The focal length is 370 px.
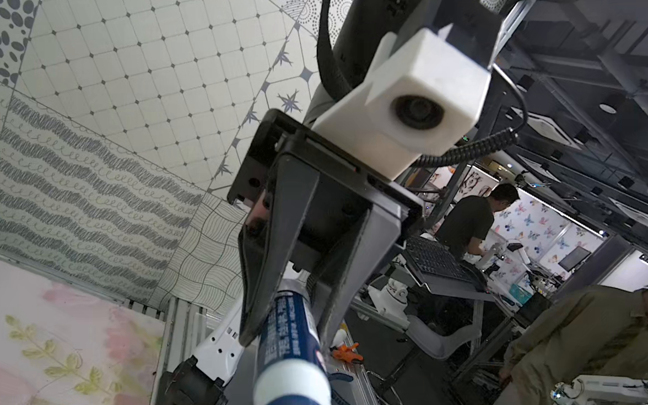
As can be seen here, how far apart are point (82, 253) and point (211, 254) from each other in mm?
263

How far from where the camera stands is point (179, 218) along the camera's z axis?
75.1 cm

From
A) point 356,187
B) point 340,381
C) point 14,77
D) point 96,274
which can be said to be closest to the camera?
point 356,187

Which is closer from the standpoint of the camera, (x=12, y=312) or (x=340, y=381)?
(x=12, y=312)

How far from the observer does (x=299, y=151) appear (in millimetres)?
183

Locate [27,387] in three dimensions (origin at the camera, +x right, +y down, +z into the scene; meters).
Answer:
(-0.422, 0.246, 0.471)

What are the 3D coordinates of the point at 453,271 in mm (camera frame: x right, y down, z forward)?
(306, 161, 910)

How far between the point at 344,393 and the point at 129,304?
53.8 centimetres

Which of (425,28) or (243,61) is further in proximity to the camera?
(243,61)

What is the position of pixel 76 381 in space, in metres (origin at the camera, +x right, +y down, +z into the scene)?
(-0.384, 0.260, 0.522)

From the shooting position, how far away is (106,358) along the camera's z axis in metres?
0.586

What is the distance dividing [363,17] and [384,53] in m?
0.067

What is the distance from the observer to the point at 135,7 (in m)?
0.604

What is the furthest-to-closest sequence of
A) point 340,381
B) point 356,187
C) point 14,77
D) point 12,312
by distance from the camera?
point 340,381, point 14,77, point 12,312, point 356,187

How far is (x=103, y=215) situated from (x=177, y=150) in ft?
0.656

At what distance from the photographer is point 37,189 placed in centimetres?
66.4

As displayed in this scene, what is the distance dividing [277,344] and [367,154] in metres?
0.106

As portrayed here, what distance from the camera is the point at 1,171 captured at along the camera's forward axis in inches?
25.16

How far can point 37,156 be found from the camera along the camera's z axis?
2.110 feet

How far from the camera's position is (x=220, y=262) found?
812 millimetres

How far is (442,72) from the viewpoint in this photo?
0.437ft

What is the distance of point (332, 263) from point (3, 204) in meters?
0.777

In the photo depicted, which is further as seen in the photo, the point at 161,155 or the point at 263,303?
the point at 161,155
